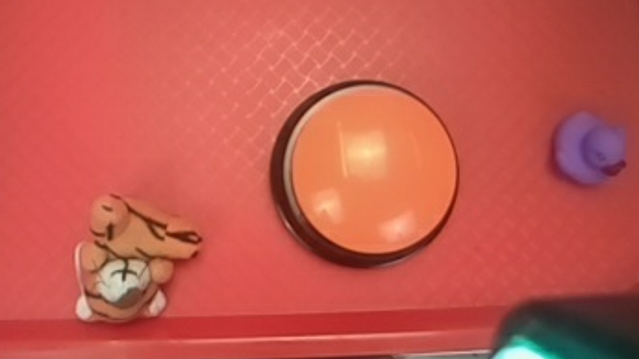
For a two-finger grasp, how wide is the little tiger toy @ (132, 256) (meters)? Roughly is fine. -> I'd estimate 0.05 meters.
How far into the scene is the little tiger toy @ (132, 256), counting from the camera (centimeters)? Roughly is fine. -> It's roughly 28 centimeters from the lens.
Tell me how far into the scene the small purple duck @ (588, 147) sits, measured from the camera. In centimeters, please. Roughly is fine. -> That's 29 centimeters.
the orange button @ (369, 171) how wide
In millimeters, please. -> Close to 80 millimeters.
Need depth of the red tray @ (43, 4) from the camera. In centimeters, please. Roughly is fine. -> The depth is 30 centimeters.
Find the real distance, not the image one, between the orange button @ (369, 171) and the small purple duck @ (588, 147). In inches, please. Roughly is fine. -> Straight line: 4 inches.
